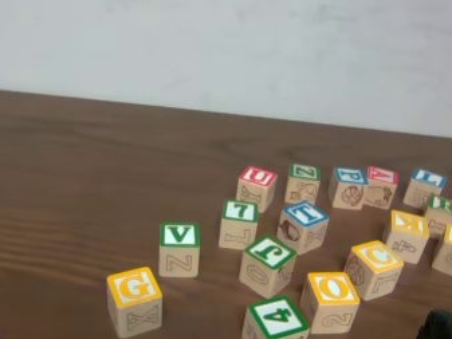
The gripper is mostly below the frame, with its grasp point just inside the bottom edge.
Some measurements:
- Is the small wooden cube near (136, 299) beyond where the jaws end up after a 0.1 m advance along their pointing direction? True or false?
- True
- Where is the small wooden cube near (136, 299) left-right relative to the gripper fingers, and how far? No need to be exact.
- Left 0.04 m
